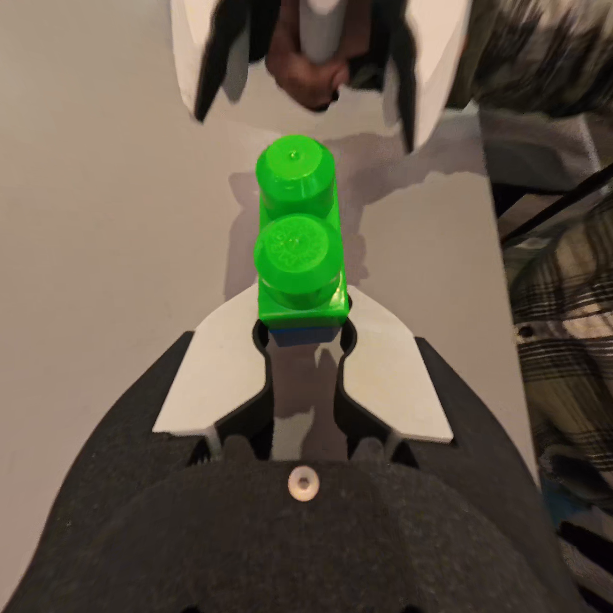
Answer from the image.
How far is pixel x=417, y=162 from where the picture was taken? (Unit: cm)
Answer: 29.4 cm
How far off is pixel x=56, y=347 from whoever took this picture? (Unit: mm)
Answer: 176 mm
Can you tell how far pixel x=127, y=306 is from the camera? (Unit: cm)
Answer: 19.3 cm
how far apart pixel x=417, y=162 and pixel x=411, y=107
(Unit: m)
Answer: 0.237 m
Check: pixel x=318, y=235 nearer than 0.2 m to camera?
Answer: yes
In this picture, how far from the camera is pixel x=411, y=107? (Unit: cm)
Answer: 9.4 cm
